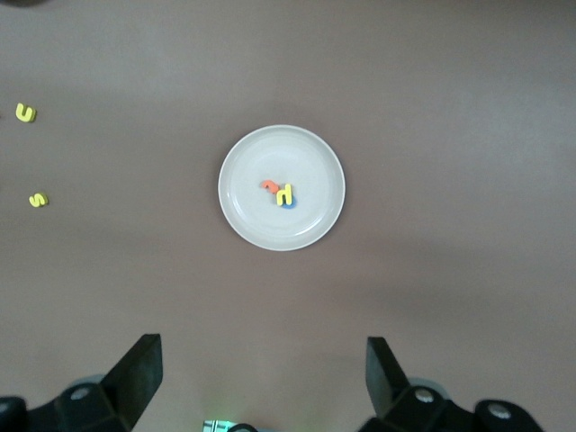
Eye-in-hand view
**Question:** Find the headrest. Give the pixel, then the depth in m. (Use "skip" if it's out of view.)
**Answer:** skip

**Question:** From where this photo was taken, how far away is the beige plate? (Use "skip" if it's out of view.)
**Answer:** roughly 0.552m

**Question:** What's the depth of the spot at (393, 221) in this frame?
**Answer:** roughly 0.575m

